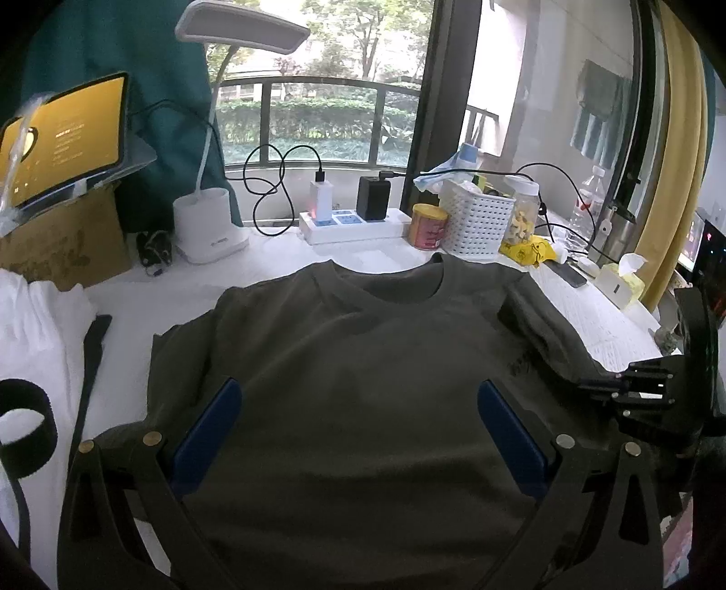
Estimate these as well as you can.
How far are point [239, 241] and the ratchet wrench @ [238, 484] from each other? no ratchet wrench in view
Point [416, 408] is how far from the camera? about 196 millimeters
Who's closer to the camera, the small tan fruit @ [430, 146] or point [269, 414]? not visible
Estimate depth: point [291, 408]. about 178 millimeters
